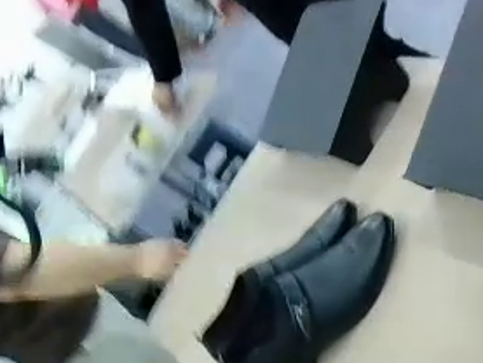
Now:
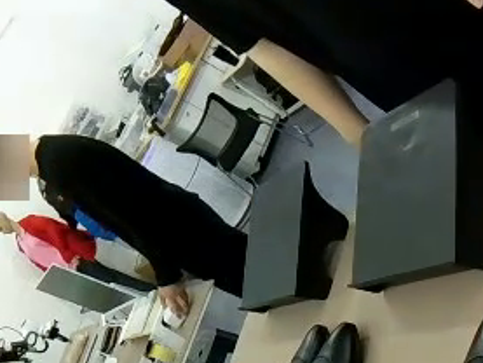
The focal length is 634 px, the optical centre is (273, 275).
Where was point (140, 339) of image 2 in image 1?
[126, 113]
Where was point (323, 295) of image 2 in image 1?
[358, 160]
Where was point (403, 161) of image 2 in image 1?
out of view
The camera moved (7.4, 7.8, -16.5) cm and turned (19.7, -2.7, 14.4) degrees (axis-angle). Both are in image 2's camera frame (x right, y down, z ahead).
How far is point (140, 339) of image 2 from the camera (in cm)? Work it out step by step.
In image 1: (126, 113)
Lens distortion: too large to triangulate
Depth by eye ~ 239.7 cm
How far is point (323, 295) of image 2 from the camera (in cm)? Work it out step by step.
In image 1: (358, 160)
Lens distortion: small
With the camera's turn undone = (358, 160) rotated by (-19.7, 2.7, -14.4) degrees = (384, 356)
Parallax in x = 384 - 323 = 61 px
Pixels from centre = 384 - 273 = 111 px
Depth = (focal length * move right - pixels from centre * move ahead) / parallax = (634 * 7.4 - 111 * (-16.5)) / 61 = (4691.6 - (-1831.5)) / 61 = 6523.1 / 61 = 106.9 cm
